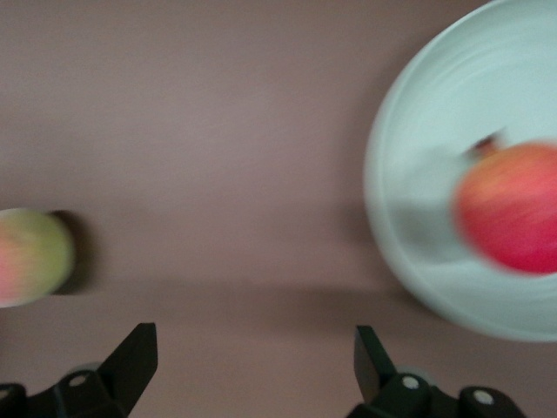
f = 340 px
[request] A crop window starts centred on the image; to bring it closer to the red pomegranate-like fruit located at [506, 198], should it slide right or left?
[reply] right
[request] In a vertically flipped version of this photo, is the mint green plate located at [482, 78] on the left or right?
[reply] right
